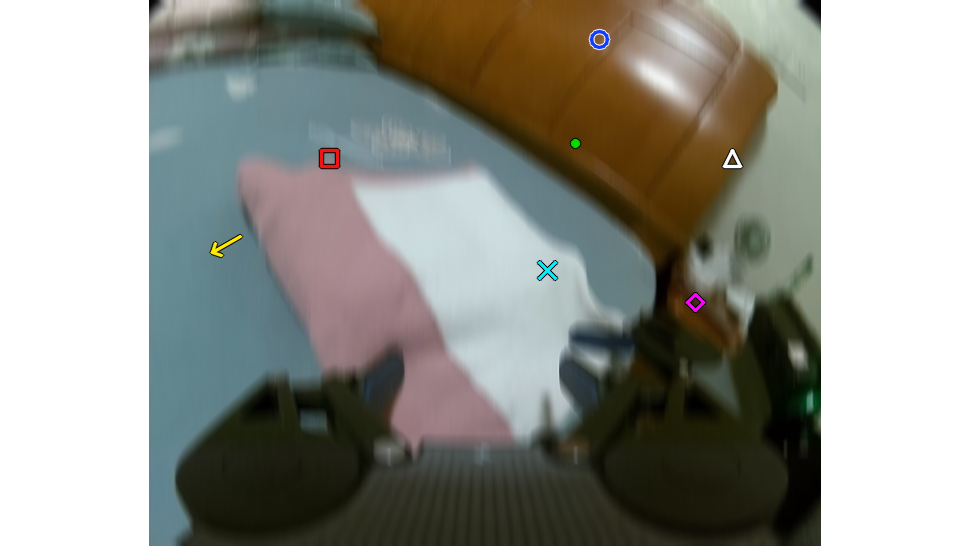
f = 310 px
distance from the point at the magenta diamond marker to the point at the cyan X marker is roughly 37.1 centimeters
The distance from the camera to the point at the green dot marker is 59.7 centimeters.
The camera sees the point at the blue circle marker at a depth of 50.0 centimeters.
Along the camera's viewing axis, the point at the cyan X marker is 23.4 centimeters out.
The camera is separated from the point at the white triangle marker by 43.6 centimeters.
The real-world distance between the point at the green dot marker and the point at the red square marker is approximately 49.8 centimeters.
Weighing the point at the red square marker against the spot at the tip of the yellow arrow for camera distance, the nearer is the spot at the tip of the yellow arrow.
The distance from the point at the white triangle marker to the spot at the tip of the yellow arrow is 77.2 centimeters.
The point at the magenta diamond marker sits 43.6 centimeters from the camera.
